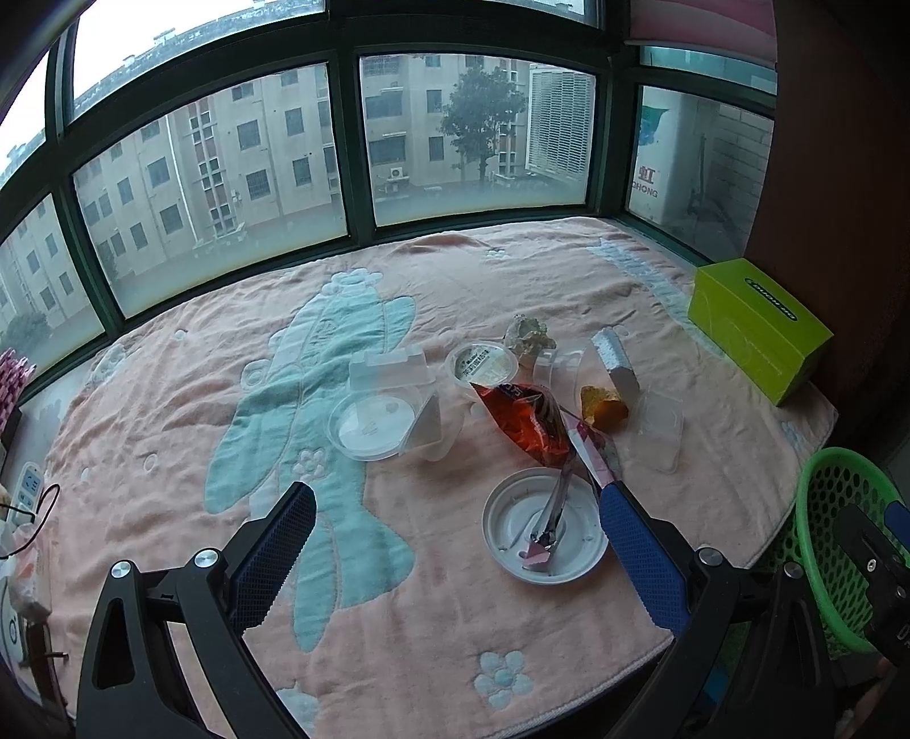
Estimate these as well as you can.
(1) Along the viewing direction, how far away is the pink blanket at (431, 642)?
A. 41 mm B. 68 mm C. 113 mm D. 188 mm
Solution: D
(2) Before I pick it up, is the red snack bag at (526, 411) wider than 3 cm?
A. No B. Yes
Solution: B
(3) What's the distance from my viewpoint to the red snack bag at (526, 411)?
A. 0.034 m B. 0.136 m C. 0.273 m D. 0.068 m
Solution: C
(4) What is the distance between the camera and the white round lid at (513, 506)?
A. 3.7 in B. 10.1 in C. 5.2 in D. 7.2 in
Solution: B
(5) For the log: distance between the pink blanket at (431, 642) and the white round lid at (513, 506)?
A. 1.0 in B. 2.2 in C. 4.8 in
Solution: C
